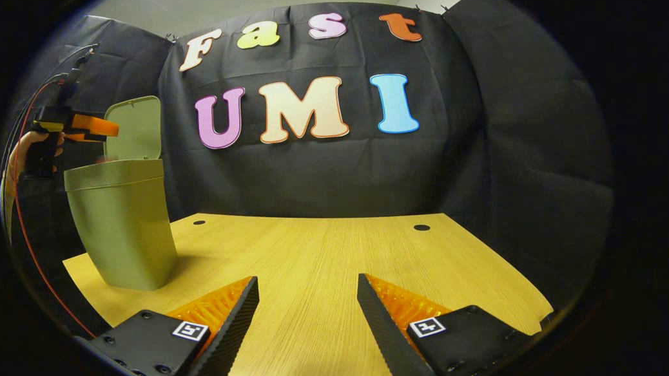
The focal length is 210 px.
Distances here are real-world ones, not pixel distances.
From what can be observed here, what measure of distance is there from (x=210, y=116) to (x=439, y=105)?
3.418 ft

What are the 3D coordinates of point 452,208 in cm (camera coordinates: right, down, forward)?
(52.3, 9.1, 82.4)

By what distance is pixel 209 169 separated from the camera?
880 millimetres

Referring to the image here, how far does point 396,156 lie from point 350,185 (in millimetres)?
228

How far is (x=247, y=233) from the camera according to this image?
2.114 ft

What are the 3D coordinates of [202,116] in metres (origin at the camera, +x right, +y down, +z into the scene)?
(-0.633, -0.421, 0.845)

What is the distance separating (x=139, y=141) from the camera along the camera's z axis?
0.336 m

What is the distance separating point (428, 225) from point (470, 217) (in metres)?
0.328

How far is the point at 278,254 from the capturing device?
0.492 meters

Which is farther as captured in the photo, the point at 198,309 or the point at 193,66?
the point at 193,66

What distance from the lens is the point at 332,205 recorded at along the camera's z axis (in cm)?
85.7

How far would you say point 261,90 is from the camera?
816mm

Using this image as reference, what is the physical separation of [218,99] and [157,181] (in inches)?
28.48

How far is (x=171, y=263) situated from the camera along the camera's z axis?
0.332 m

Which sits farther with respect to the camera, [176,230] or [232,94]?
[232,94]

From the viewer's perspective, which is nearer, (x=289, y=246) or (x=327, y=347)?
(x=327, y=347)

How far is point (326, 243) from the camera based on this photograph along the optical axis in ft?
1.880

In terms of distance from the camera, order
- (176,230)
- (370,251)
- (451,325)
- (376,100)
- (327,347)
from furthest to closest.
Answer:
(376,100)
(176,230)
(370,251)
(327,347)
(451,325)

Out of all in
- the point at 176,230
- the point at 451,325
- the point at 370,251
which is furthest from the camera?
the point at 176,230

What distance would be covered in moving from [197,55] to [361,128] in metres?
1.056

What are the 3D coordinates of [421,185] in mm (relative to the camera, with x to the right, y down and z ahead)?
(360, -19, 816)

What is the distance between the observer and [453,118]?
2.507ft

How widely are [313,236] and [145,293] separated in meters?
0.501
